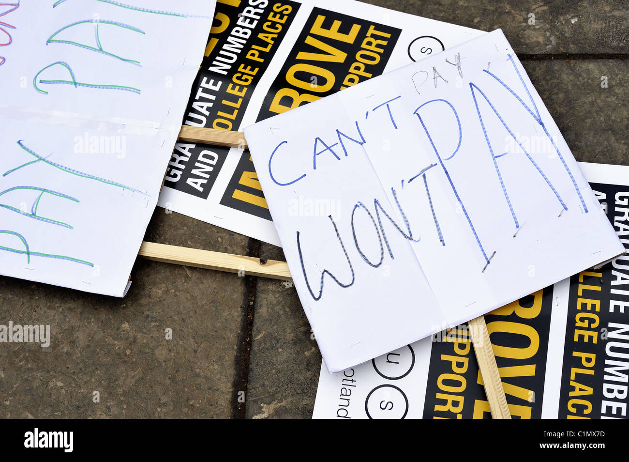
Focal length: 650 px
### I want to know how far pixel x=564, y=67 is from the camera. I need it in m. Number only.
1.42

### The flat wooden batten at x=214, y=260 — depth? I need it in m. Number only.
1.25

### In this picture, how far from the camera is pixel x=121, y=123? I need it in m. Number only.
1.30

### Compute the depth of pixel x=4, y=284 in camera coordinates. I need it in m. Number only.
1.31

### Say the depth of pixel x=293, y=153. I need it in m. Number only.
1.26

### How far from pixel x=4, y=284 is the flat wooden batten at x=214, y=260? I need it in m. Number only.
0.44

